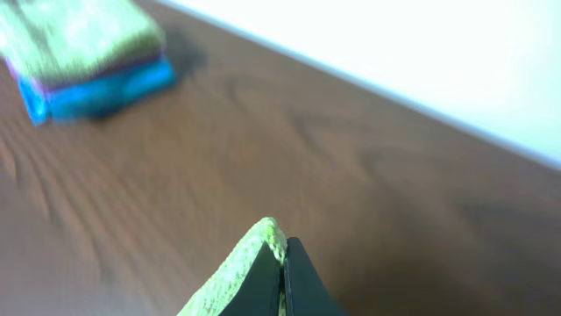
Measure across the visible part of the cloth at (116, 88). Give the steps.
Physical span ≈ 18.3 cm
Edge pixels: (24, 101), (173, 81)
Apparent span = √((173 − 24)² + (101 − 81)²) = 150 px
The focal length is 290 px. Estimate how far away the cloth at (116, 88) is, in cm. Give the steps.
Depth = focal length × physical span ÷ apparent span = 290 × 18.3 ÷ 150 = 35.4 cm
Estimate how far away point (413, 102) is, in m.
0.351
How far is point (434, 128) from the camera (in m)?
0.325
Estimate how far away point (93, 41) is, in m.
0.315
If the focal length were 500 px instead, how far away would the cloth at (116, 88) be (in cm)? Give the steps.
Depth = focal length × physical span ÷ apparent span = 500 × 18.3 ÷ 150 = 61.0 cm
